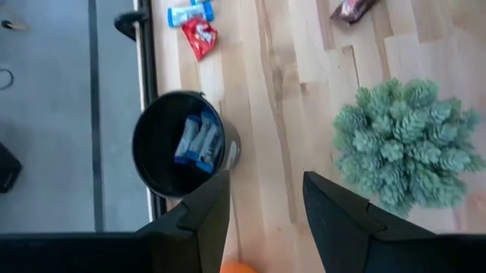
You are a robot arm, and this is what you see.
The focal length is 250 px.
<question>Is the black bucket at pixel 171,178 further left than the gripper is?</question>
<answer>Yep</answer>
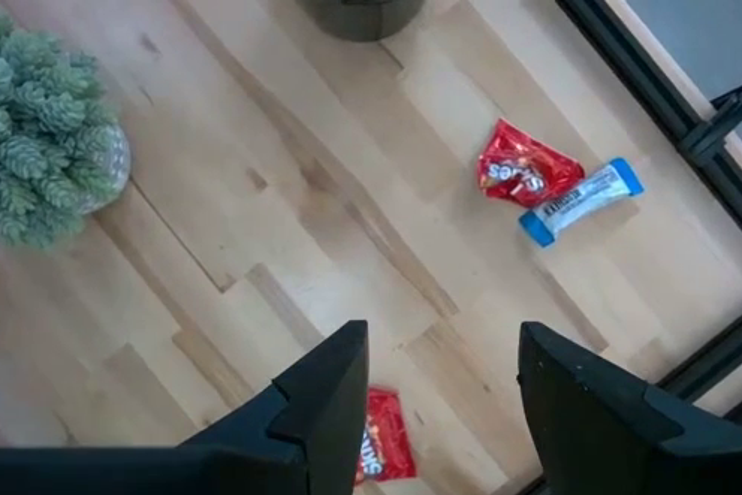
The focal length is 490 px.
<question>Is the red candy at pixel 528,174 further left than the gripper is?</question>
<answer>Nope</answer>
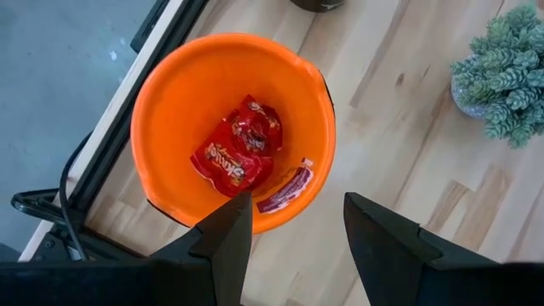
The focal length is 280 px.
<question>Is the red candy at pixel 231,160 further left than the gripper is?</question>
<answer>Yep</answer>
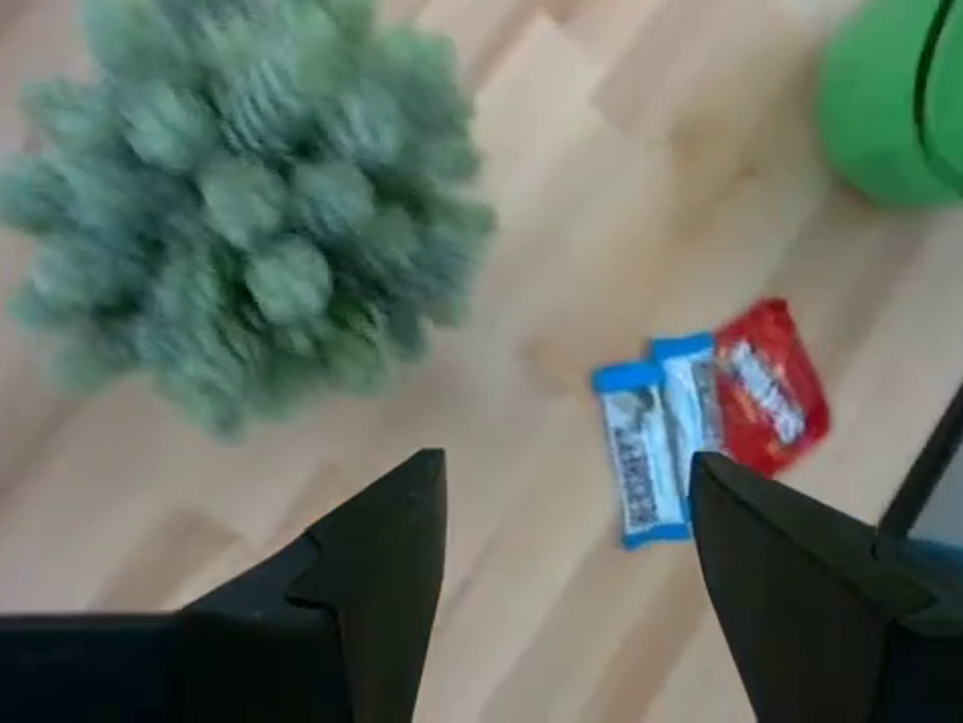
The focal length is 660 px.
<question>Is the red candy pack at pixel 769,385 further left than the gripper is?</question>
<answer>Nope</answer>
